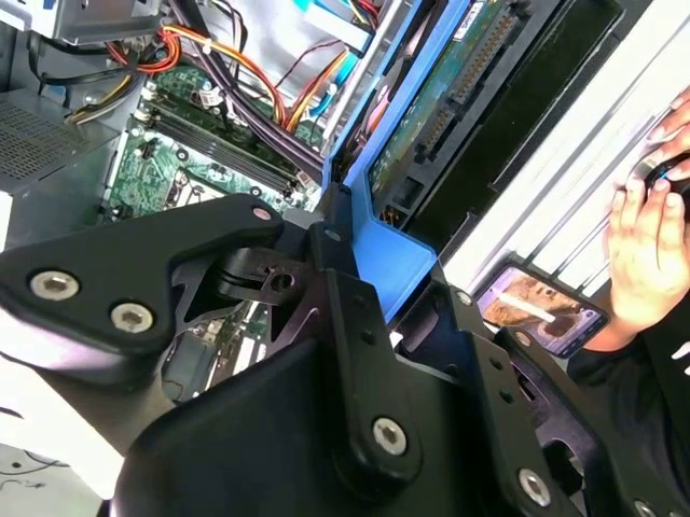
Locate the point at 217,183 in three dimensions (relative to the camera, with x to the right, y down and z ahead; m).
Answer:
(-0.121, -0.069, 0.405)

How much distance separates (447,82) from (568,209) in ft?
1.22

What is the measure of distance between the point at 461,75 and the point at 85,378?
0.380 feet

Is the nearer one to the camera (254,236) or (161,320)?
(161,320)

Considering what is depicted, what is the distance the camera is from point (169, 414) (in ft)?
0.20

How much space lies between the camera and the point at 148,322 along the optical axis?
0.07m

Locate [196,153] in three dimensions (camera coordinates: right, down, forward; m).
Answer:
(-0.136, -0.095, 0.393)

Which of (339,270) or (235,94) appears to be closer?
(339,270)

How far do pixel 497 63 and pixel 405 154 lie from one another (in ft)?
0.12

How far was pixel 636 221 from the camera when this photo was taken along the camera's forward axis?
15.98 inches

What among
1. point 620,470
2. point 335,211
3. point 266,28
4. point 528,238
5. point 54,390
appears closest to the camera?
point 54,390

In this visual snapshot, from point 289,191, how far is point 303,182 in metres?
0.02

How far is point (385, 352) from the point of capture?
81 millimetres

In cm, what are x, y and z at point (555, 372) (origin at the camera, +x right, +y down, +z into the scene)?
(5.6, 3.1, 11.2)

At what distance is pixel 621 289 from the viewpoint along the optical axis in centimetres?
45.1

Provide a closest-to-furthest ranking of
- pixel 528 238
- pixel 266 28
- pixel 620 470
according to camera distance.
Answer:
pixel 620 470
pixel 266 28
pixel 528 238

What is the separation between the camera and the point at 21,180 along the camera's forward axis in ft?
0.91

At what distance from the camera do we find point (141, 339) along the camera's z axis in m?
0.07

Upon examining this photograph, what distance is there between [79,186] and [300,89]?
8.16 inches

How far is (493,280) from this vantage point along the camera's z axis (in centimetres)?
46.6

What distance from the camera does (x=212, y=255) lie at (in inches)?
3.68

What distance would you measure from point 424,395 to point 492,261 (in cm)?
41.1

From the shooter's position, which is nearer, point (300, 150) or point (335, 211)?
point (335, 211)
